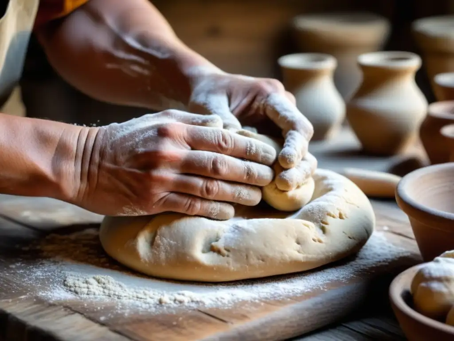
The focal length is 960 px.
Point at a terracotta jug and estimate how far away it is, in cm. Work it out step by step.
Pixel: (386, 102)
Endpoints: (381, 154), (393, 52)
Span in the image = √((393 − 381)² + (154 − 52)²) = 103 px
Real span ≈ 15.5 cm
Depth = focal length × real span ÷ span in the image = 960 × 15.5 ÷ 103 = 144.5 cm
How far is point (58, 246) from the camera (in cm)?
105.3
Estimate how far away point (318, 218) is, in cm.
99.5
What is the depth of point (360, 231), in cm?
101.5
